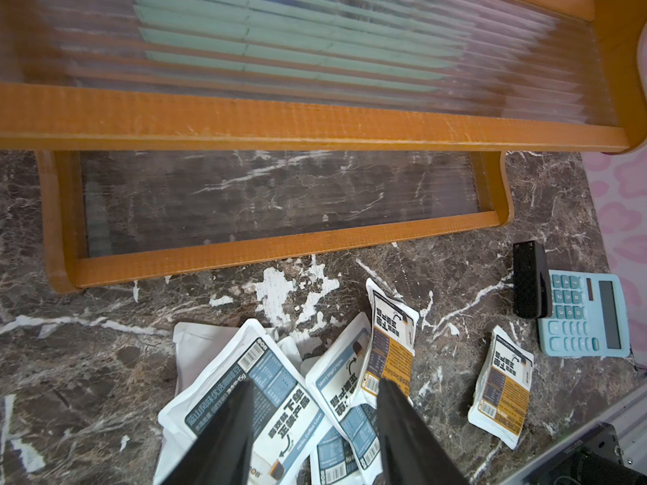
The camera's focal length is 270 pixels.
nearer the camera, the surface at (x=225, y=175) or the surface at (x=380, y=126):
the surface at (x=380, y=126)
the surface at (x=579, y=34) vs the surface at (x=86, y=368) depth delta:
5.4 cm
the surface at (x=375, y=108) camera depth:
15.1 cm
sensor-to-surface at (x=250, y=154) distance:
28.0 cm
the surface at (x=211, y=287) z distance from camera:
25.2 cm
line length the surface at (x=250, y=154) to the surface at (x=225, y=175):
3.4 cm
